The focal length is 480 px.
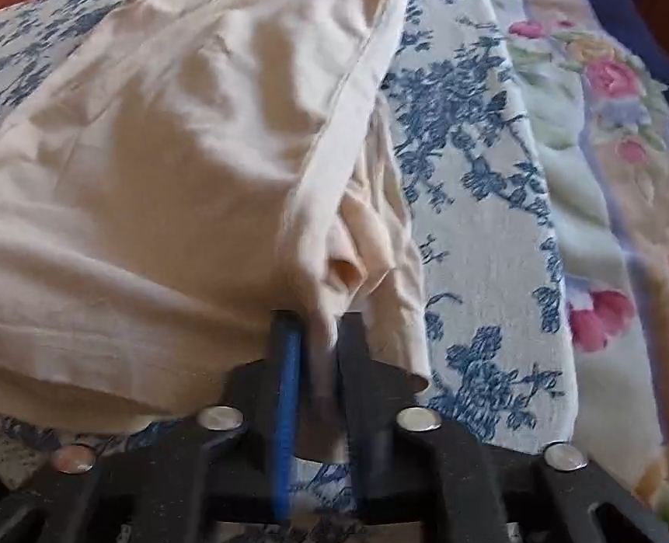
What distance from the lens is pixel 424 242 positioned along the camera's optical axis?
18.6cm

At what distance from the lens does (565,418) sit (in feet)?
0.458

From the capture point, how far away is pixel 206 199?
6.60 inches

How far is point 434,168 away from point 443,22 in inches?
5.59

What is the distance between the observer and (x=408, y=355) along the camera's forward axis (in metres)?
0.141

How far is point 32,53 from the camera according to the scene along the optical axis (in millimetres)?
342

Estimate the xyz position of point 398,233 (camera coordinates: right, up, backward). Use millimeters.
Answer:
(22, 13, -167)

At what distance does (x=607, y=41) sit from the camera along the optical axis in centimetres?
69.7

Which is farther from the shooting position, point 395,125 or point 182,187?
point 395,125

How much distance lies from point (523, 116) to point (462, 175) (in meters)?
0.058

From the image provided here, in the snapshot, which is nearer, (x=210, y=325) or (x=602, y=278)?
(x=210, y=325)

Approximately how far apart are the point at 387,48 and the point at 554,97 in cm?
50.1

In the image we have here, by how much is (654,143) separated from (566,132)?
13.1cm

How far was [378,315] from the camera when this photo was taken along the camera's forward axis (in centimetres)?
14.8

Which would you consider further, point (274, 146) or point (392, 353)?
point (274, 146)

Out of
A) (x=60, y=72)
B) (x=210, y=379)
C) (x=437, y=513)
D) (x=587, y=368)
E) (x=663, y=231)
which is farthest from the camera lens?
(x=663, y=231)

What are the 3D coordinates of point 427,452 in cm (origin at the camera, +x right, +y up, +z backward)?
(1.5, -3.0, -7.5)

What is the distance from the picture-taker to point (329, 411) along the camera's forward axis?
11.3 cm

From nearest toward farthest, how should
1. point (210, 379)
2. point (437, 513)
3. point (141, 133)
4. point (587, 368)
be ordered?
point (437, 513) < point (210, 379) < point (141, 133) < point (587, 368)

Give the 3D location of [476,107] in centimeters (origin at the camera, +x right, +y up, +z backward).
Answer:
(7.5, 8.4, -23.3)

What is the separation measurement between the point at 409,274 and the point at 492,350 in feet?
0.130

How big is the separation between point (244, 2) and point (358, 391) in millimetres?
269

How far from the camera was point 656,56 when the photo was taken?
0.660m
